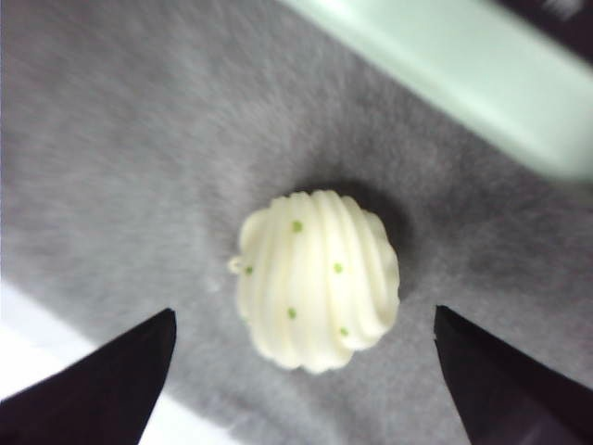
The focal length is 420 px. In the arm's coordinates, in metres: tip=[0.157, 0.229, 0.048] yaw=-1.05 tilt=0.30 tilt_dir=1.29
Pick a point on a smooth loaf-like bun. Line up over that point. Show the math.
Smooth loaf-like bun: at (316, 266)
Where the gripper would land: (307, 321)
Offset right in the picture ≈ 0.003 m
Offset up in the picture ≈ 0.018 m
Picture right, in the arm's axes = (cos(yaw), sin(yaw)) = (cos(-1.05), sin(-1.05)) = (0.498, -0.867)
Picture up, in the arm's axes = (-sin(yaw), cos(yaw)) = (0.867, 0.498)
Move = offset right × picture right + offset up × picture up = 0.003 × (0.498, -0.867) + 0.018 × (0.867, 0.498) = (0.017, 0.006) m
New position = tip + move = (0.157, 0.229) + (0.017, 0.006) = (0.174, 0.235) m
Length of the move = √(0.017² + 0.006²) = 0.018 m
Lined up before moving (within 0.02 m)? 0.018 < 0.02, so yes
